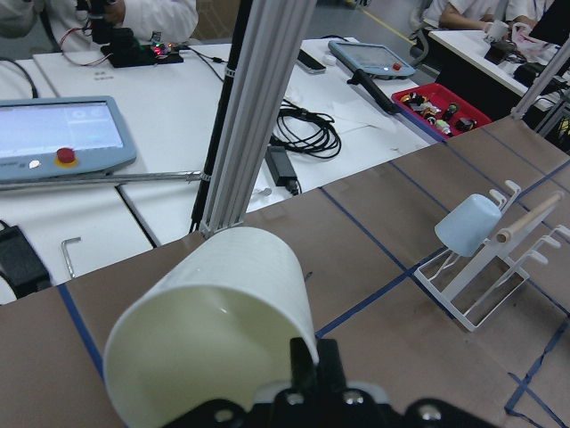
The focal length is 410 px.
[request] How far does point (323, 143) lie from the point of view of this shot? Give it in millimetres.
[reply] 1060 millimetres.
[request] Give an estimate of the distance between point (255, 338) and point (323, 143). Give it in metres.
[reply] 0.910 metres.
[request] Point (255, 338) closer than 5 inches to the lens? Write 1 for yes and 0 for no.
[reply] 0
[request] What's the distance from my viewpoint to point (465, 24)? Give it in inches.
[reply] 93.6 inches.
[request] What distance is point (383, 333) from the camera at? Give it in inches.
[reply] 24.4 inches.
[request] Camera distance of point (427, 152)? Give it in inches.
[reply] 41.2 inches.
